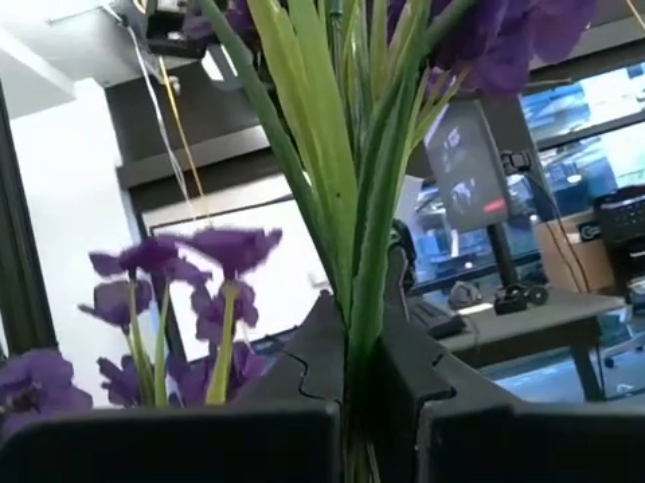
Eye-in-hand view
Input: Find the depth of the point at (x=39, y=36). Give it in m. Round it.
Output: 2.8
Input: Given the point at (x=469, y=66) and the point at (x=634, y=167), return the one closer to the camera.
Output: point at (x=469, y=66)
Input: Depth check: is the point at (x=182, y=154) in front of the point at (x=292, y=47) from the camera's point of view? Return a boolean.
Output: False
